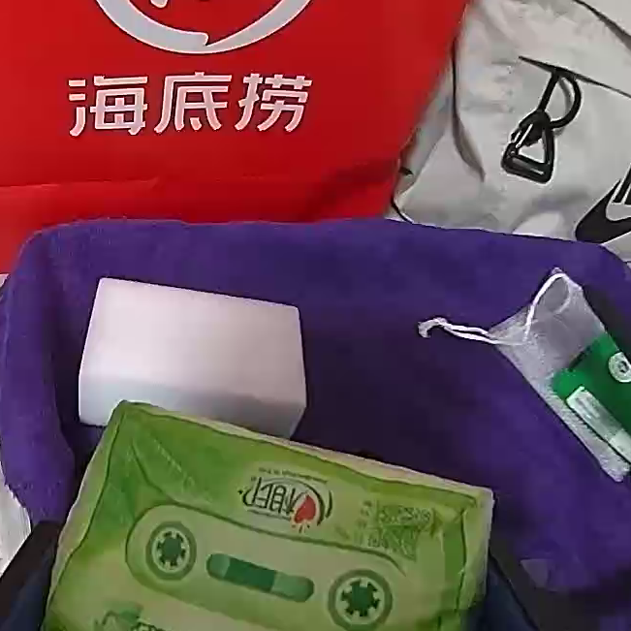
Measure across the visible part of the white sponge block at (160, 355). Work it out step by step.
True size ≈ 8.1 cm
Edges: (83, 351), (303, 365)
Size in the image = √((303 − 83)² + (365 − 351)²) = 220 px
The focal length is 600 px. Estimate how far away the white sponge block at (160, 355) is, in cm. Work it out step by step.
Depth = focal length × true size ÷ size in the image = 600 × 8.1 ÷ 220 = 22.1 cm
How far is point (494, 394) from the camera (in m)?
0.28
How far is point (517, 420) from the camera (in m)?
0.27
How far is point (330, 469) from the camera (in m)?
0.10
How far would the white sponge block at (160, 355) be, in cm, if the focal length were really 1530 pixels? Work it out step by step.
Depth = focal length × true size ÷ size in the image = 1530 × 8.1 ÷ 220 = 56.3 cm
